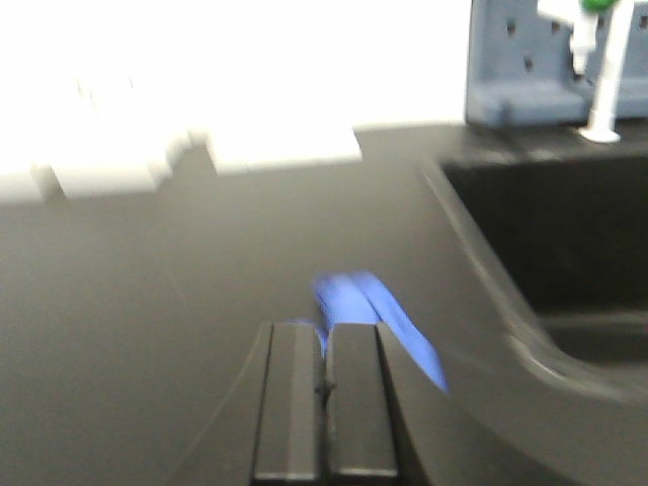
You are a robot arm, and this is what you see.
Pixel x=87, y=331 vs pixel x=485, y=215: is the first one farther from the camera? Yes or no? no
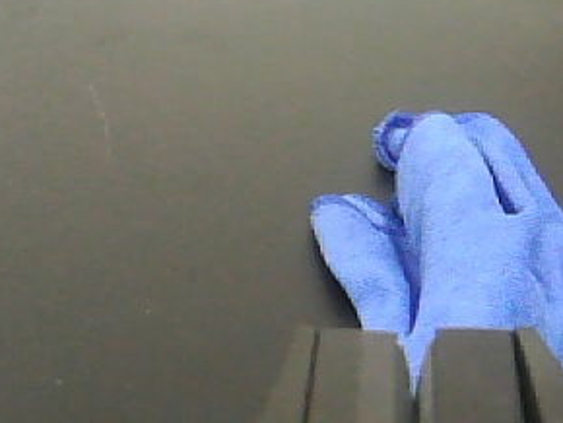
The blue cloth at x=474, y=222 vs pixel x=416, y=97: is the first one farther from the camera? Yes or no? no
